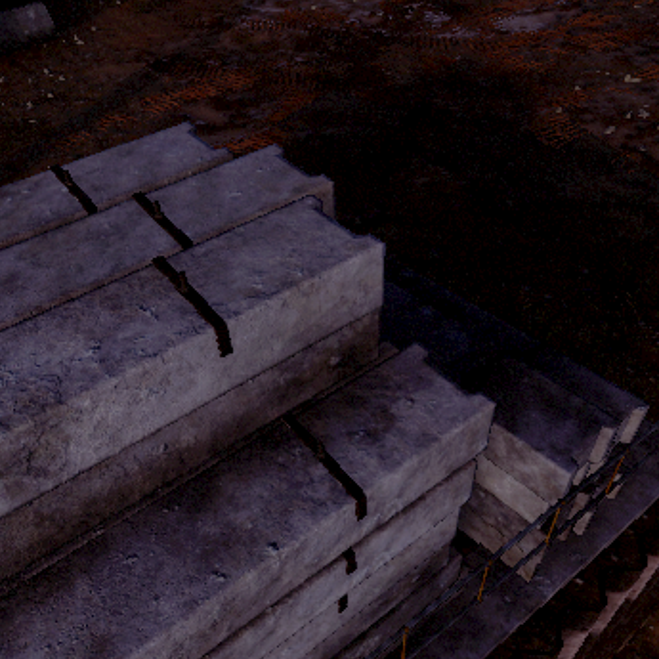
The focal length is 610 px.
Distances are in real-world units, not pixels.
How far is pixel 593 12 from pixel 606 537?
13.1 metres

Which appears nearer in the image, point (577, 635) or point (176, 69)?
point (577, 635)

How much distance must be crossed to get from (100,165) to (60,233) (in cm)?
69

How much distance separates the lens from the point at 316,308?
2768mm

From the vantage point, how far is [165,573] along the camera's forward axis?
8.20ft

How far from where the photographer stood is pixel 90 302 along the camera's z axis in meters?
2.62

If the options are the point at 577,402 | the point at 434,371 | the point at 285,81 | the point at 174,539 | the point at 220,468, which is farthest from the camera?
the point at 285,81

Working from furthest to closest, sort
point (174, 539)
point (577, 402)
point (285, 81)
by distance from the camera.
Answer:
point (285, 81) → point (577, 402) → point (174, 539)

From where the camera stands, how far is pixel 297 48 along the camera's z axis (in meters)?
13.6

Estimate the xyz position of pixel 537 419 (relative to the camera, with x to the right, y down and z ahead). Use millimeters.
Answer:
(1322, 574, 3909)

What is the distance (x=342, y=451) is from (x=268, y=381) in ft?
1.61

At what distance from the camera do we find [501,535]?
457 centimetres

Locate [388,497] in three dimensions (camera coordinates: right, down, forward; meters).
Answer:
(0.28, 0.80, 2.89)

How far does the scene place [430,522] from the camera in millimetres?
3334

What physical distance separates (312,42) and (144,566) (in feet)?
44.1

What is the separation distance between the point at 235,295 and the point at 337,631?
6.86ft

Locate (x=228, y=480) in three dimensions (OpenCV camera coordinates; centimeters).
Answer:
(-47, 70, 282)

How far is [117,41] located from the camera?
14.4 m

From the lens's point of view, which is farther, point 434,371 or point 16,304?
point 434,371

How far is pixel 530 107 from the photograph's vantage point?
34.8ft

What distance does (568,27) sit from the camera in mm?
13300

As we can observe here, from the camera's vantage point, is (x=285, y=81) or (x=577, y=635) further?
(x=285, y=81)

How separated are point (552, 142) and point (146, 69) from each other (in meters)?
8.54
